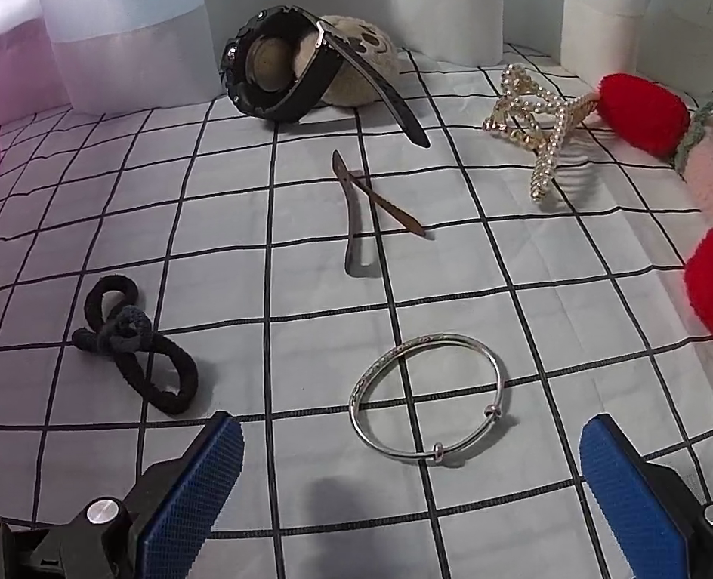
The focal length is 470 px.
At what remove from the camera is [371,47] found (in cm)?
24.5

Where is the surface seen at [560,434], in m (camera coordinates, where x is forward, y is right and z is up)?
(0.136, 0.066, -0.048)

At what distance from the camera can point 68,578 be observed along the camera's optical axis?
2.07 inches

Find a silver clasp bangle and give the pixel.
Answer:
[371, 386]

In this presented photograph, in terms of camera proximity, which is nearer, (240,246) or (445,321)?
(445,321)

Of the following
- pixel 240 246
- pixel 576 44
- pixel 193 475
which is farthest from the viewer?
pixel 576 44

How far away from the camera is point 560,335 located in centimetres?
16.0

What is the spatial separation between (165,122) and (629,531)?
0.312 metres

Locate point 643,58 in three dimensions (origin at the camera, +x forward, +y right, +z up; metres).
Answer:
(0.302, 0.236, 0.199)

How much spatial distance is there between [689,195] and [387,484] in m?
0.226

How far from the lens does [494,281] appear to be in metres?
0.177

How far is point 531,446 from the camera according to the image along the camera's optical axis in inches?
5.32

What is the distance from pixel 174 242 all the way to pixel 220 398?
8.5cm

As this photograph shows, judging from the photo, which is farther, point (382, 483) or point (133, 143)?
point (133, 143)

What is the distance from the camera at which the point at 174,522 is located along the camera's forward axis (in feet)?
0.244

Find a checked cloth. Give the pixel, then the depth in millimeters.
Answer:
(488, 578), 110 millimeters

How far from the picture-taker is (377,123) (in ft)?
0.835

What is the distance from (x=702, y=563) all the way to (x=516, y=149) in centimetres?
22.2

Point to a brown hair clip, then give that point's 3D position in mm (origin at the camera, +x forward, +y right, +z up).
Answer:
(353, 208), at (208, -2, 36)

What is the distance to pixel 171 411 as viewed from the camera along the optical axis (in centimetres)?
14.8

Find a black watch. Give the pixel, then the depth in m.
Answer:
[277,61], 0.244 m

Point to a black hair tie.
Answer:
[136,345]
